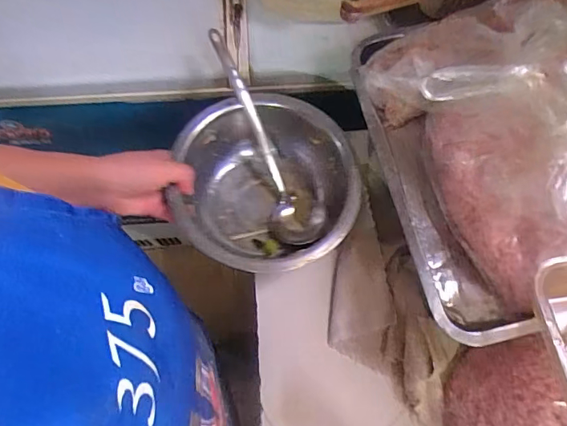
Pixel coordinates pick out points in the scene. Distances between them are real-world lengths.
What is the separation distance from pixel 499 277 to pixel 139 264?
1.187 ft

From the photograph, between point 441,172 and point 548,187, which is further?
point 441,172

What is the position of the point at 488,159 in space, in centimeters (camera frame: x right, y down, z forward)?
(20.8, -5.5, 48.8)

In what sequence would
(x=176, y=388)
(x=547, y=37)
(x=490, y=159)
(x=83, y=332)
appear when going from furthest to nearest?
(x=490, y=159) > (x=547, y=37) > (x=176, y=388) > (x=83, y=332)

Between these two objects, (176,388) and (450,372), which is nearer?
(176,388)

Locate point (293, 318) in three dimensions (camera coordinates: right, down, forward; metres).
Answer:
(0.012, 0.131, 0.591)

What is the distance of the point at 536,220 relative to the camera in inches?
17.79

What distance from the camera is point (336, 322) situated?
590mm

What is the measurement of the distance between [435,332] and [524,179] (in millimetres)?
205

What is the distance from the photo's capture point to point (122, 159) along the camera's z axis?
1.708 feet

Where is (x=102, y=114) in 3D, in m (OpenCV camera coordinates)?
(-0.281, -0.153, 0.745)

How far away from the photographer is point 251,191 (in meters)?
0.645

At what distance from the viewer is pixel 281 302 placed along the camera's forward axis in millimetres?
591

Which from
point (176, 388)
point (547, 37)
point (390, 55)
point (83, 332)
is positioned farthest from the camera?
point (390, 55)

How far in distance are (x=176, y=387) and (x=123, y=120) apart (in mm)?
561

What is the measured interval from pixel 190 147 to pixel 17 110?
32.7 centimetres

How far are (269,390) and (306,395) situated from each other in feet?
0.150

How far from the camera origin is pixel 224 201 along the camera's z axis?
0.634 meters

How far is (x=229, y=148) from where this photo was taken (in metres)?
0.638

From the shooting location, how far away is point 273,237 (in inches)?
24.04

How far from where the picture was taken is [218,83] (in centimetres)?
67.7

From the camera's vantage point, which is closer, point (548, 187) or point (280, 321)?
point (548, 187)

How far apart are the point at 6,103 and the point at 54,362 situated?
0.656m
